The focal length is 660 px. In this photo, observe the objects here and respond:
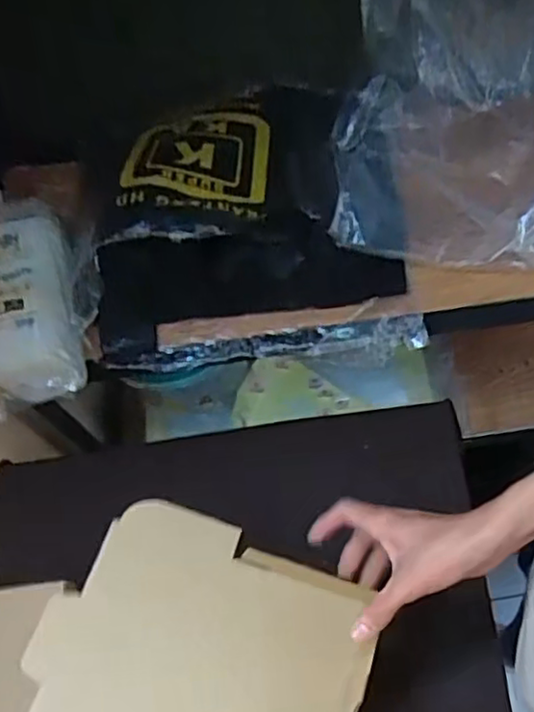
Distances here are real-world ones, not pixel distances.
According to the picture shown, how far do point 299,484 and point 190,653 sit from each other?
0.301 m

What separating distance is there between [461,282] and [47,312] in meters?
0.447

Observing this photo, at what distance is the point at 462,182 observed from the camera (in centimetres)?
82.5

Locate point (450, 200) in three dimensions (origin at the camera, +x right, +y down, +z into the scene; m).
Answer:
(0.221, -0.177, 0.812)

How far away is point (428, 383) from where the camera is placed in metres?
1.108

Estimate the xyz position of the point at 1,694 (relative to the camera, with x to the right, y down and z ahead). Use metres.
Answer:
(-0.274, 0.352, 0.674)

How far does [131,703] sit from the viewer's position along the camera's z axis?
457 mm

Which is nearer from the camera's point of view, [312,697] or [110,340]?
[312,697]

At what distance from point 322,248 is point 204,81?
0.872 ft

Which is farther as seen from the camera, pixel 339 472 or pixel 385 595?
pixel 339 472

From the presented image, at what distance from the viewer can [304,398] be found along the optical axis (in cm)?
112.7

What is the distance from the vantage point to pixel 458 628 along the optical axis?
2.336ft

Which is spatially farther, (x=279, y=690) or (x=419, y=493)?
(x=419, y=493)

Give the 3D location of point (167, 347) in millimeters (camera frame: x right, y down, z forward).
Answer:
(-107, -1, 795)

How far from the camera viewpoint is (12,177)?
0.993 metres

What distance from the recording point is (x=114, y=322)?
803mm

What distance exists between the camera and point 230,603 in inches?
20.41

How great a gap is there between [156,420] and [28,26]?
56.7 centimetres

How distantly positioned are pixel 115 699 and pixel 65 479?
36.9 cm

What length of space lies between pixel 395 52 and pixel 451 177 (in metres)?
0.146

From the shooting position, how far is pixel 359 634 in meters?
0.472
